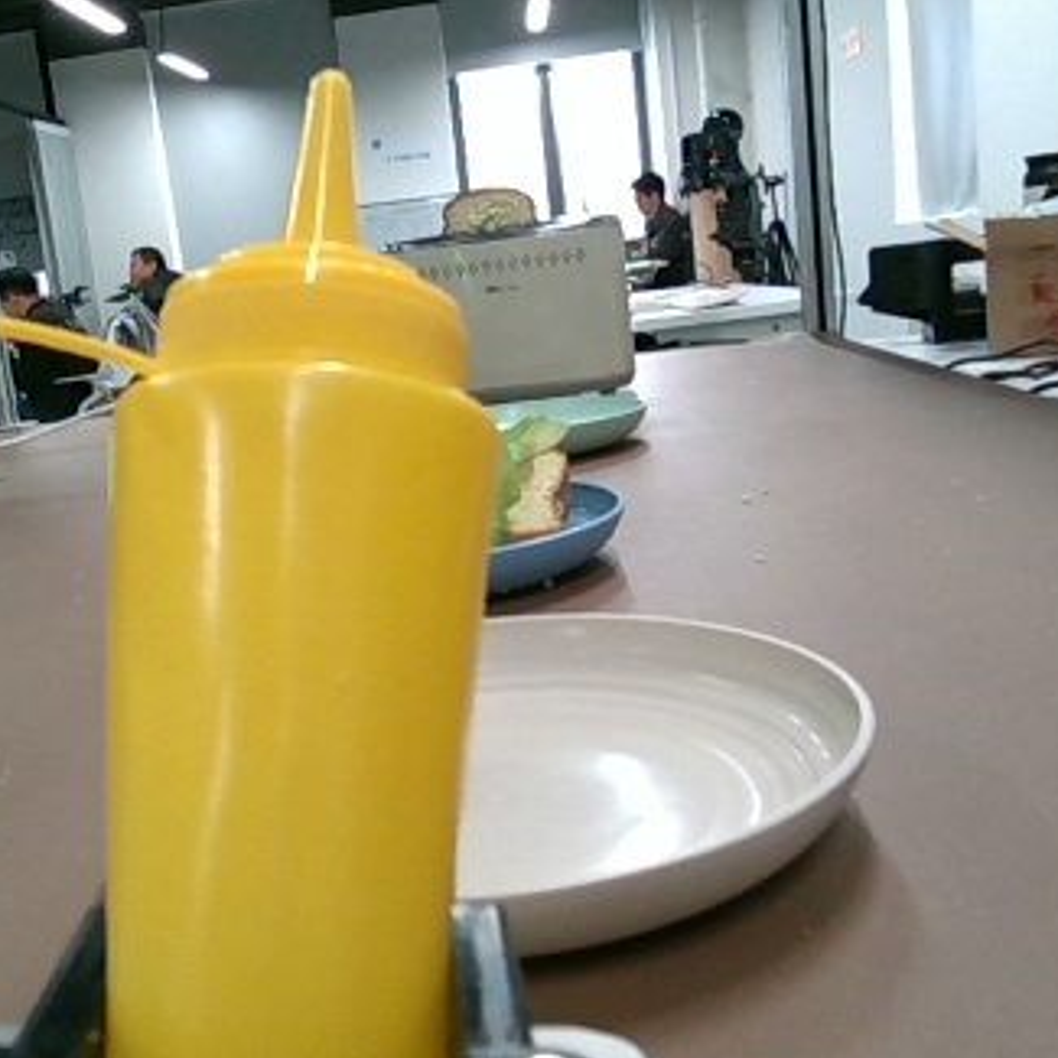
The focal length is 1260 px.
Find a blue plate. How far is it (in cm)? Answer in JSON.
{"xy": [532, 561], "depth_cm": 55.6}
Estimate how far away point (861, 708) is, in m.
0.315
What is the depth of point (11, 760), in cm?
43.4
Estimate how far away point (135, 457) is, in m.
0.126
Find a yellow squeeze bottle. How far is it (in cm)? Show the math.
Position in the image: (301, 499)
Edge pixels: (110, 680), (468, 691)
Size in the image = √((468 - 110)² + (691 - 680)²) = 358 px
Actual size ≈ 3.6 cm
Distance = focal length · actual size / size in the image = 1260 · 3.6 / 358 = 12.7 cm
